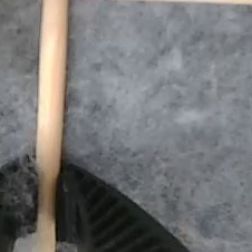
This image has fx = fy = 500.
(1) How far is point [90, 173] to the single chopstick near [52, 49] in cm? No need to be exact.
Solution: 3
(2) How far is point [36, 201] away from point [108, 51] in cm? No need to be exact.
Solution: 4
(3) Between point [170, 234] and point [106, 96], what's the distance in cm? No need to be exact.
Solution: 4
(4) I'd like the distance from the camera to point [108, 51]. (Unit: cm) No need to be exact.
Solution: 12
